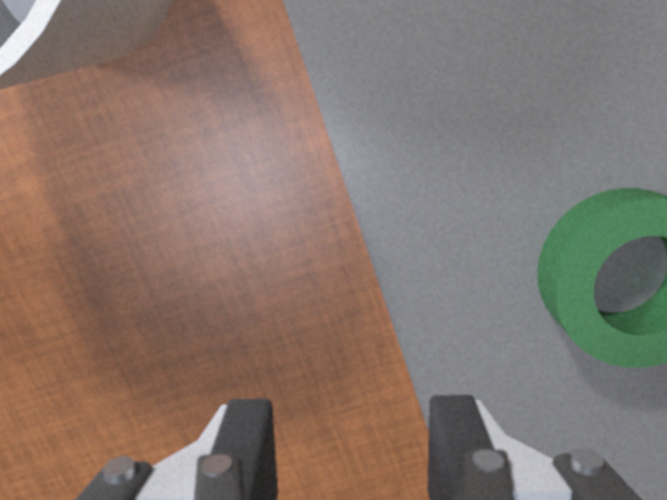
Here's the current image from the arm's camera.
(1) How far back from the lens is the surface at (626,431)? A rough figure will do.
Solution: ~20 cm
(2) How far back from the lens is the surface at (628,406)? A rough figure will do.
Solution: ~20 cm
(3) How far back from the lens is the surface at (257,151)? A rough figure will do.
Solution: ~18 cm
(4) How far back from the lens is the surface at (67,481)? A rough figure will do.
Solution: ~22 cm
